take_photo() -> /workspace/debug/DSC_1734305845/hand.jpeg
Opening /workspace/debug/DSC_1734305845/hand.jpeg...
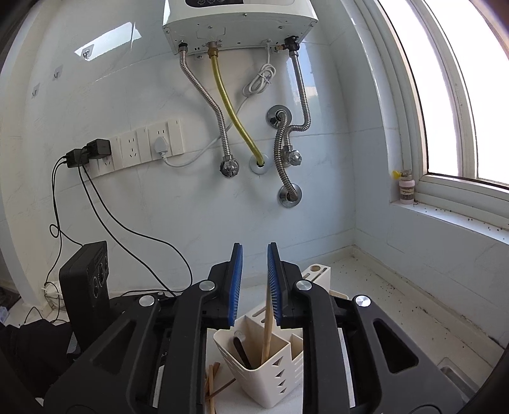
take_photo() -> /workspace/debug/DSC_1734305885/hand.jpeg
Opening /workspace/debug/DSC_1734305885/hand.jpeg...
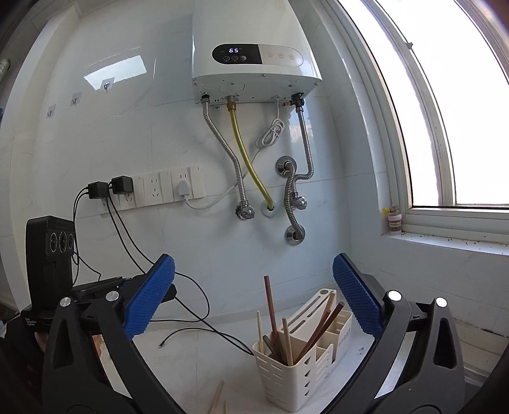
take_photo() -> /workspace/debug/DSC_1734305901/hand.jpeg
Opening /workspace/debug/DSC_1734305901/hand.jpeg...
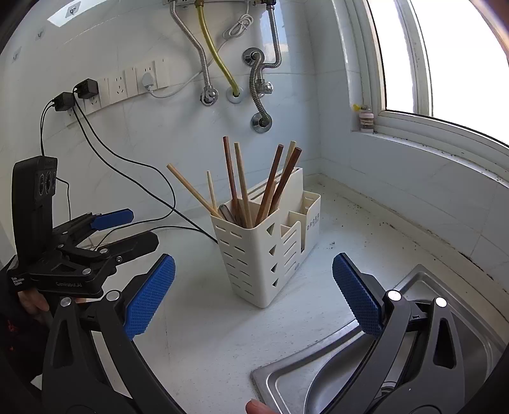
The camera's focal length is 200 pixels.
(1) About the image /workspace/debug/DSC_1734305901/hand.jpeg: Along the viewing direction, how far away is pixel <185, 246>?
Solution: 0.467 metres
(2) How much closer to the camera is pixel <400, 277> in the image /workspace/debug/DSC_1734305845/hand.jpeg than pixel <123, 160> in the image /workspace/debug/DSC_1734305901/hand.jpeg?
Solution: 0.087 metres
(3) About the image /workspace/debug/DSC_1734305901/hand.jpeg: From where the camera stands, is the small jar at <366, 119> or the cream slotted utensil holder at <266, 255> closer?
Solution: The cream slotted utensil holder
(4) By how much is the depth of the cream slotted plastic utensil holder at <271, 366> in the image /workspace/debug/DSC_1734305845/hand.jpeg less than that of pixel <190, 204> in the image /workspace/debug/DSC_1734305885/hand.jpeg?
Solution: 0.366 metres
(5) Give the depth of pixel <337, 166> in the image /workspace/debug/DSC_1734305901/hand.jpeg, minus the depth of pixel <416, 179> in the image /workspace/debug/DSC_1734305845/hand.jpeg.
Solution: 0.246 metres
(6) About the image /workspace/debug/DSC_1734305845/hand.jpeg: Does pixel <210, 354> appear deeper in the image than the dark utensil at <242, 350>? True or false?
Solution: True
